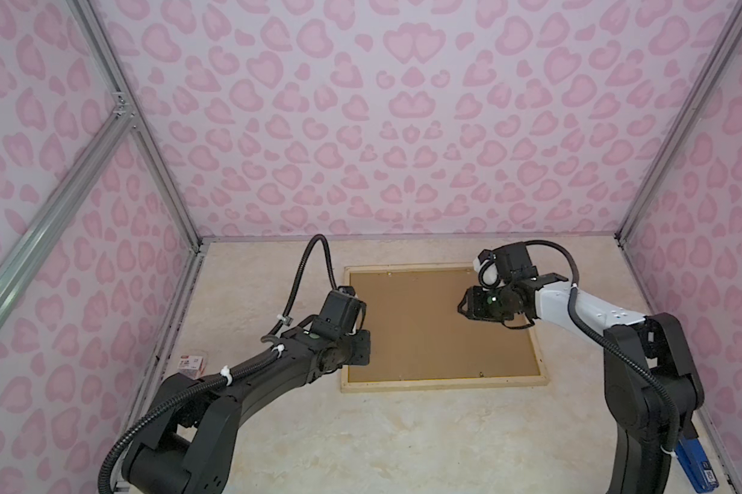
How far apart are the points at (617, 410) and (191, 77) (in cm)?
96.7
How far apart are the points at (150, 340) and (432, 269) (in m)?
0.709
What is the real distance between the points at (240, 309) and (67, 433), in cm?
41.0
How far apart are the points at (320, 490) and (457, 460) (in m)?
0.263
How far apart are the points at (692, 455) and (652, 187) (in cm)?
62.5
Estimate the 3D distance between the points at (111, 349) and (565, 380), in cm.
94.7
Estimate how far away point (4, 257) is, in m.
0.666
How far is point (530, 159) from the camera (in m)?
1.085
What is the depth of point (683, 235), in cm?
103.9
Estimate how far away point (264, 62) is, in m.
0.912
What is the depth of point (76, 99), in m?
0.813
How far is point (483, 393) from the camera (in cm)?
94.4
